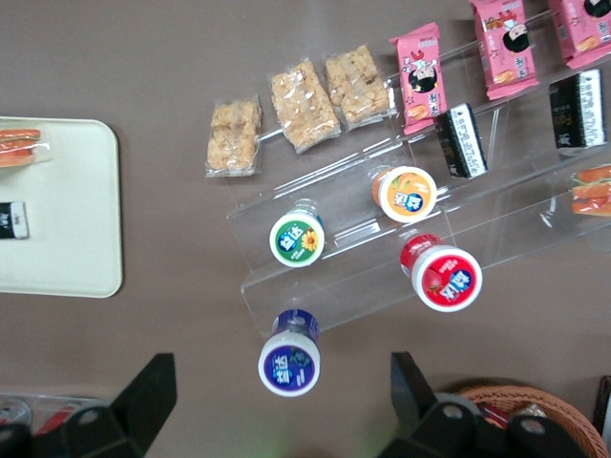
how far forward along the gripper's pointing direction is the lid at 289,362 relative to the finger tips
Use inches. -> 6.2 inches
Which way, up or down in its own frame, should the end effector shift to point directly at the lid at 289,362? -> down
